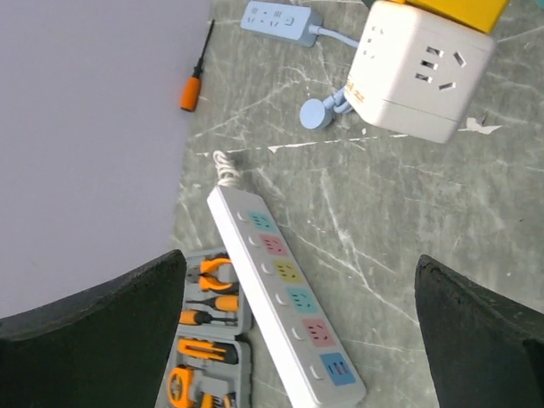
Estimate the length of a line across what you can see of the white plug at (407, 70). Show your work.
True size ≈ 6.8 cm
Opposite edges: (355, 52), (473, 93)
Apparent size = √((473 − 355)² + (93 − 52)²) = 125 px
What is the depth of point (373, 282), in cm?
40.0
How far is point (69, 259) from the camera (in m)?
0.64
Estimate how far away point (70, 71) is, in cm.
61.5
